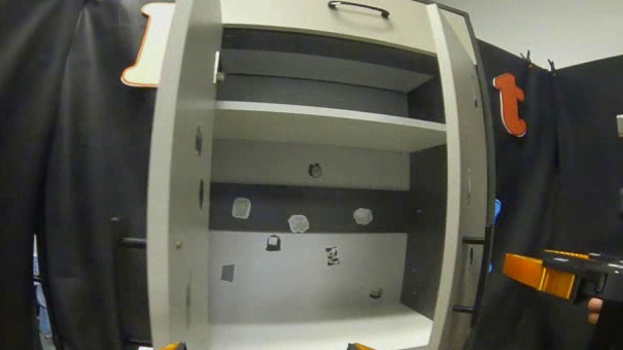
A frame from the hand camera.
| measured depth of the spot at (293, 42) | 22.0 inches. |
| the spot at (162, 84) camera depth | 7.9 inches. |
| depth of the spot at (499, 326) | 33.6 inches. |
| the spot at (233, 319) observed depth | 23.7 inches. |
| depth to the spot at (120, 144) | 28.3 inches. |
